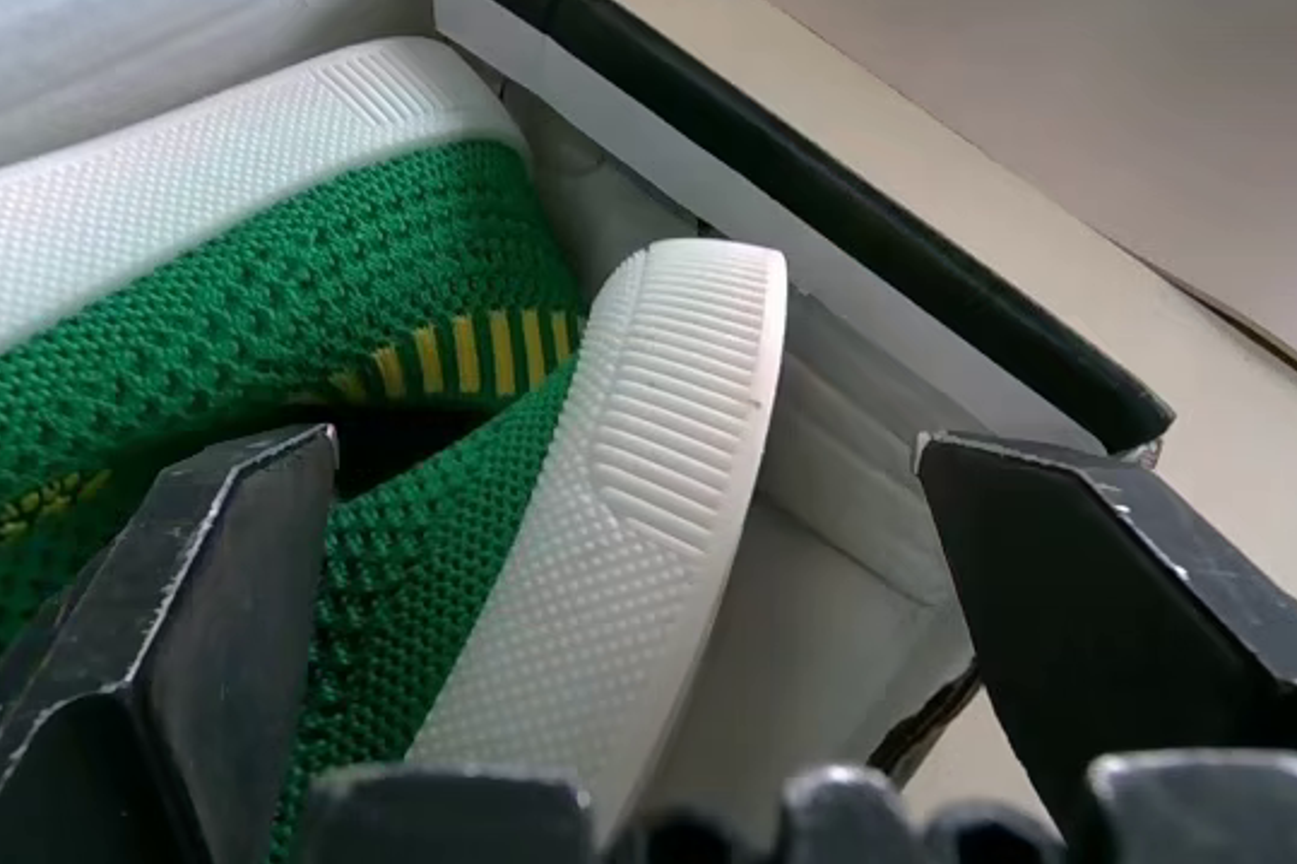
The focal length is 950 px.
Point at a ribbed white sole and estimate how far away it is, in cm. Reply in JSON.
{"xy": [569, 682], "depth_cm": 9.0}
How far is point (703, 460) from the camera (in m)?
0.097
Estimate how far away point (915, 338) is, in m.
0.116
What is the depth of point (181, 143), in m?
0.117
